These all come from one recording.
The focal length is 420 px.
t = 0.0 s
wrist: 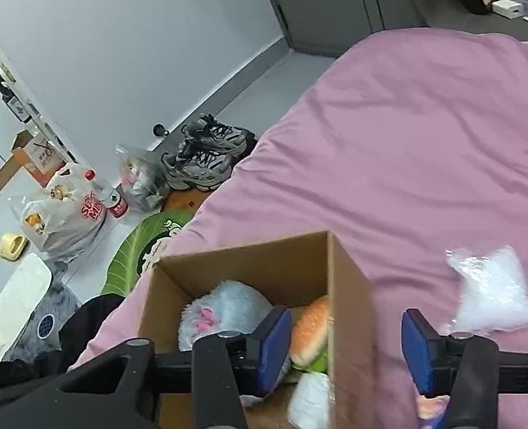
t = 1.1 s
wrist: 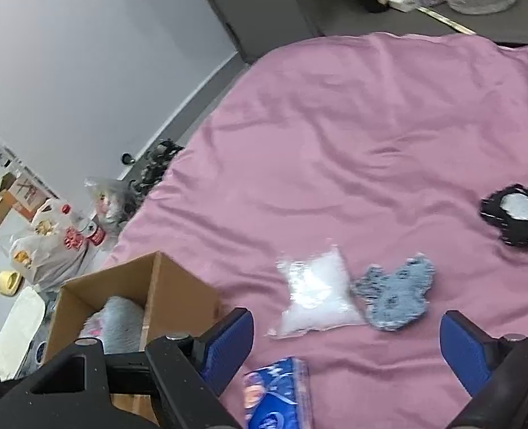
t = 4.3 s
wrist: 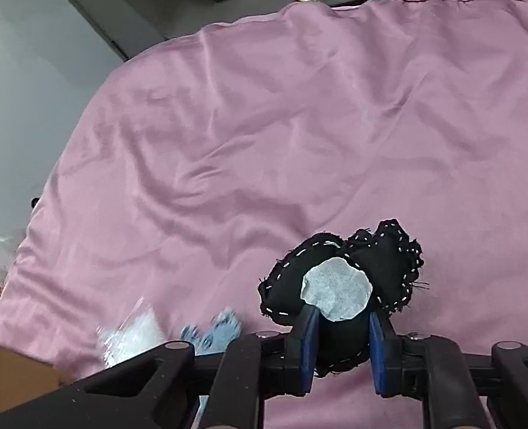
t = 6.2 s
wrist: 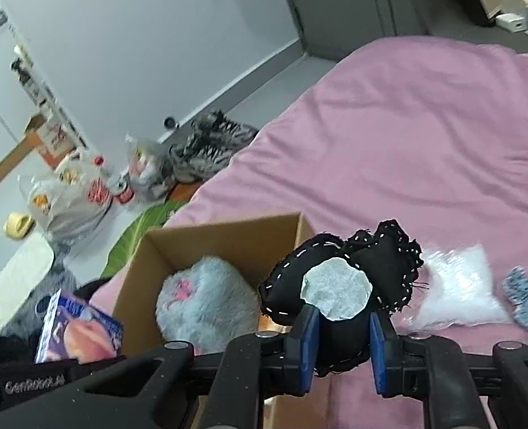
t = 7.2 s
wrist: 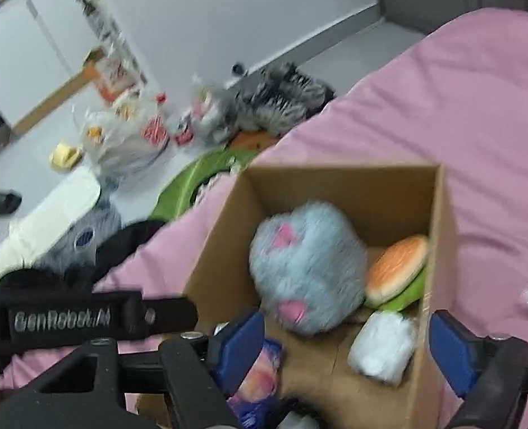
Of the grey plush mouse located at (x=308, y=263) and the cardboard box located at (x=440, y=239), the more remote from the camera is the grey plush mouse.
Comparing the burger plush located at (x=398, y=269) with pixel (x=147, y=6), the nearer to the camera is the burger plush located at (x=398, y=269).
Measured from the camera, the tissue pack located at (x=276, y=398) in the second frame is 0.286 m away.
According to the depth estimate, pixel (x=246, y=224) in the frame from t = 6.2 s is 0.322 m from the camera.
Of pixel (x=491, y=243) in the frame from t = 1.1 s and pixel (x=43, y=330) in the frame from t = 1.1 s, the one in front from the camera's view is pixel (x=491, y=243) in the frame from t = 1.1 s.
